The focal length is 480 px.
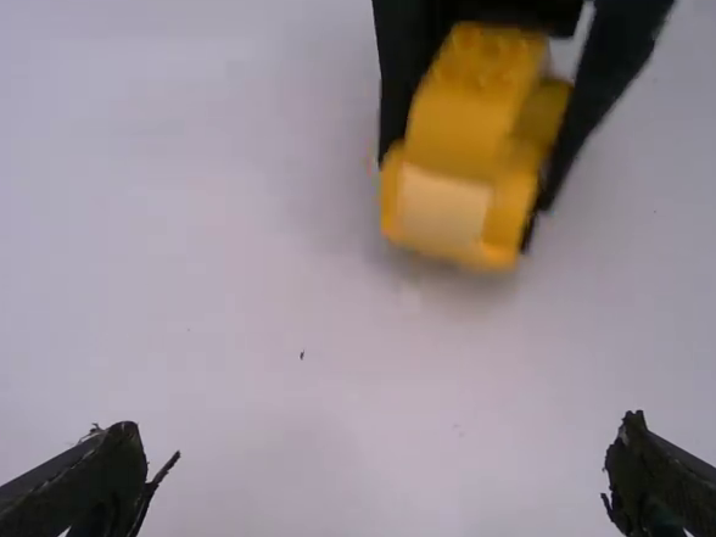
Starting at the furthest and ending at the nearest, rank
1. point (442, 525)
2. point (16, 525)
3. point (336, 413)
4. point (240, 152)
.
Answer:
point (240, 152)
point (336, 413)
point (442, 525)
point (16, 525)

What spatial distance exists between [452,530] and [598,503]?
0.05 meters

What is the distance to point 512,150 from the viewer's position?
0.17 metres

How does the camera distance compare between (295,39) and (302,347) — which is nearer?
(302,347)

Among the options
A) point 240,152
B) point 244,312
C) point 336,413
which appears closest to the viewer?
point 336,413

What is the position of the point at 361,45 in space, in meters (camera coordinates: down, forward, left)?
(-0.142, 0.305, -0.002)

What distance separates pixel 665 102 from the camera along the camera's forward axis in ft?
0.85

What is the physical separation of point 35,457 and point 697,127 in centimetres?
33.8

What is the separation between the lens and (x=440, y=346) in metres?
0.19

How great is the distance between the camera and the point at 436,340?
0.617 ft

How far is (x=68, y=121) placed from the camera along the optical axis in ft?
0.92

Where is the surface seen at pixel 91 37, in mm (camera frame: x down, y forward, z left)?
(-158, 330, 182)

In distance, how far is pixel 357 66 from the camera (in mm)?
293

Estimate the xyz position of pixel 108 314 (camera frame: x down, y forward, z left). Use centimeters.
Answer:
(2.0, 20.4, 10.6)

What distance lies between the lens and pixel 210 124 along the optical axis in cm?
27.1

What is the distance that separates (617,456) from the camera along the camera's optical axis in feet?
0.29

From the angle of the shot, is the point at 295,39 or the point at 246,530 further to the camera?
the point at 295,39

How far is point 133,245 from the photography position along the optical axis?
0.23 m

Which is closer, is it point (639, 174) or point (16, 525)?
point (16, 525)

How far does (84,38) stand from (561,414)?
1.218 ft

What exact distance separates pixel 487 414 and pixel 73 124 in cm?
27.3

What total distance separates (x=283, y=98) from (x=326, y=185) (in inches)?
3.02

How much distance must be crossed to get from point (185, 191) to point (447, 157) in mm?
143
